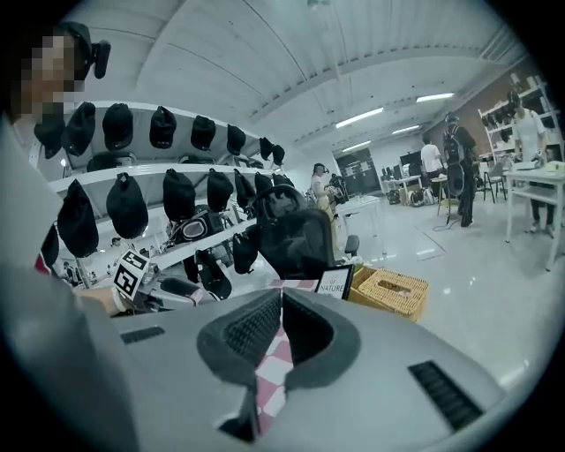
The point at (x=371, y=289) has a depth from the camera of 32.0 centimetres.
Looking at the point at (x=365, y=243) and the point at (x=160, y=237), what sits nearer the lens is the point at (x=365, y=243).
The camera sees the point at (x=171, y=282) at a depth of 25.8 centimetres.
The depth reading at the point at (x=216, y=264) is 62.4 centimetres.
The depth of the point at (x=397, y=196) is 332.5 centimetres.
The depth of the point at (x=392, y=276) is 31.8 centimetres.
